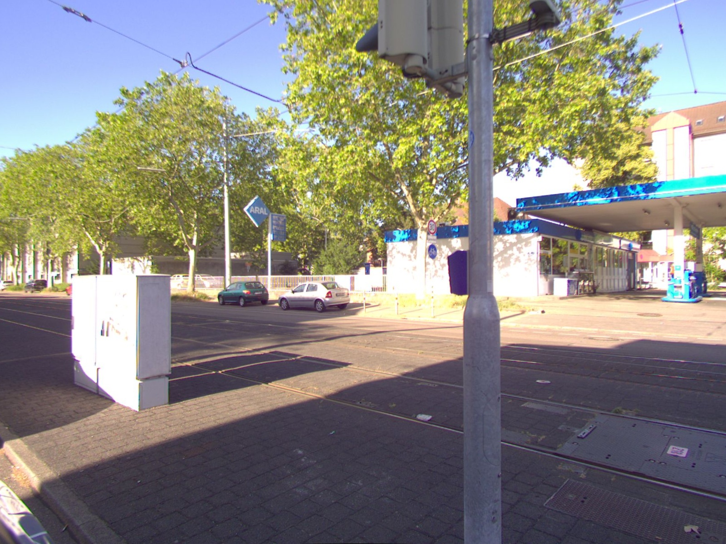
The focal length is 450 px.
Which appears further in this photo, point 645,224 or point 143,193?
point 143,193

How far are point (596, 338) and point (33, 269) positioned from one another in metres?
86.9

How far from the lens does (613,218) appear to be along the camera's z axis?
2647cm

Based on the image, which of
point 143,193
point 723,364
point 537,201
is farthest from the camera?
point 143,193

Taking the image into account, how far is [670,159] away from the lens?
4979 cm

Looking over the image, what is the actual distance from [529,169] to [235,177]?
74.0 ft

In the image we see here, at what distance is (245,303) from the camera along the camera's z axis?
2552cm

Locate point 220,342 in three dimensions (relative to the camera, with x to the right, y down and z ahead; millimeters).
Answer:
(-3051, 1474, 9673)

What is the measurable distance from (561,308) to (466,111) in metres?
18.6

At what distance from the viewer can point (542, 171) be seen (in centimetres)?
2077

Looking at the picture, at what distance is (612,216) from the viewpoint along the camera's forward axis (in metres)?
25.7

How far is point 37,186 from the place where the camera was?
39772 mm

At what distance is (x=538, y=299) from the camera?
72.0 feet

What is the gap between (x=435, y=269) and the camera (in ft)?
87.7

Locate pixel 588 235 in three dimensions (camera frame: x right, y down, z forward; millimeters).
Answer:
(14333, -2220, 28818)

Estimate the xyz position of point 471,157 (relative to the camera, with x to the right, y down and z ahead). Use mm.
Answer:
(458, -474, 1920)

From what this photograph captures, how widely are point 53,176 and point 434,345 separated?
39.9 metres

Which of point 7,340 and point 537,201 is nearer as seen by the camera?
point 7,340

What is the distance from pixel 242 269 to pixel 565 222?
1436 inches

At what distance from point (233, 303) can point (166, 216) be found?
613 inches

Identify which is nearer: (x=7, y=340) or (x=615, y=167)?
(x=7, y=340)

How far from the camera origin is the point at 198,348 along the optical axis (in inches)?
354

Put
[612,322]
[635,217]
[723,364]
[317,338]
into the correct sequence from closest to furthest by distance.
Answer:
[723,364], [317,338], [612,322], [635,217]
